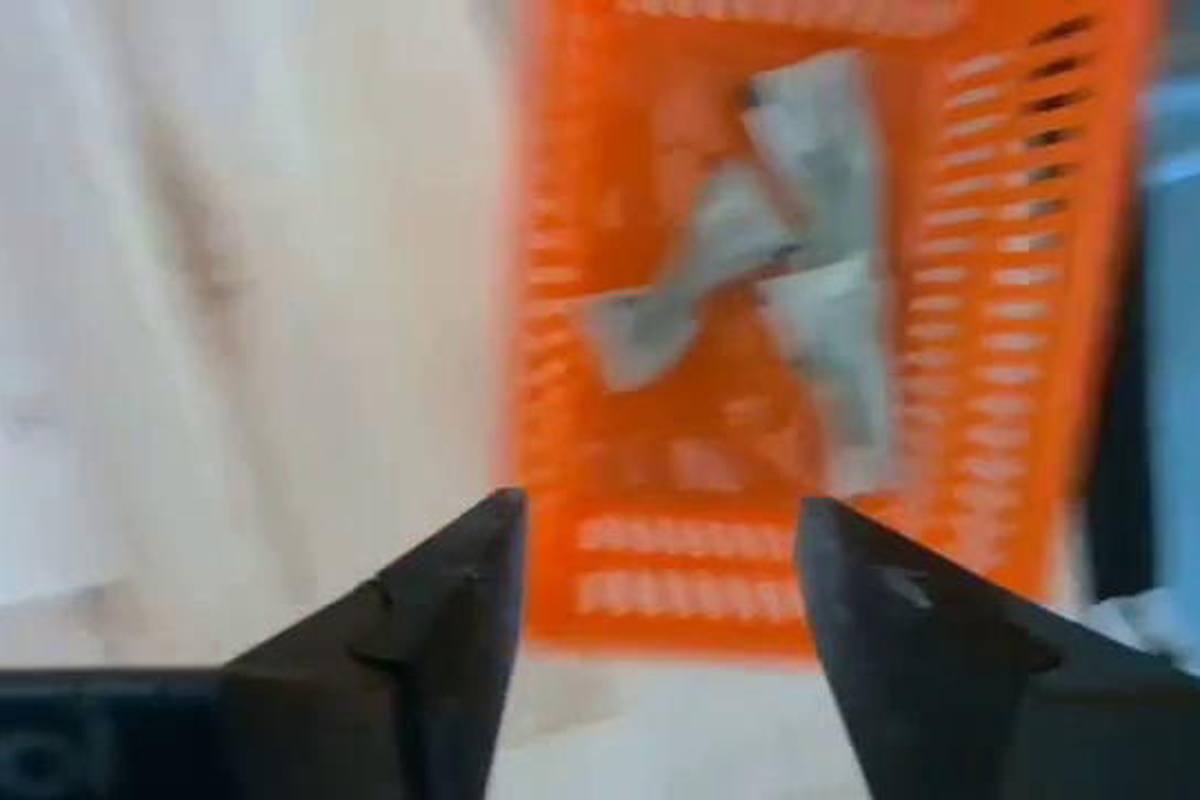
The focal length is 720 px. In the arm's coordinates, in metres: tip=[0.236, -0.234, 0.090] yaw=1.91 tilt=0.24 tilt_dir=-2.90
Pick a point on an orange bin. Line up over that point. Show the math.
Orange bin: pixel (670, 467)
Spot straight below the gripper: (638, 444)
Error right in the picture ≈ 0.008 m
Error up in the picture ≈ -0.006 m
Picture right, in the arm's axes = (cos(yaw), sin(yaw)) = (cos(1.91), sin(1.91)) = (-0.333, 0.943)
Picture up, in the arm's axes = (-sin(yaw), cos(yaw)) = (-0.943, -0.333)
Move = error right * picture right + error up * picture up = 0.008 * (-0.333, 0.943) + (-0.006) * (-0.943, -0.333) = (0.003, 0.010) m
New position = tip + move = (0.236, -0.234) + (0.003, 0.010) = (0.239, -0.224) m
Distance to move = sqrt(0.003^2 + 0.010^2) = 0.010 m
Lined up already (within 0.02 m)? 0.010 < 0.02, so yes
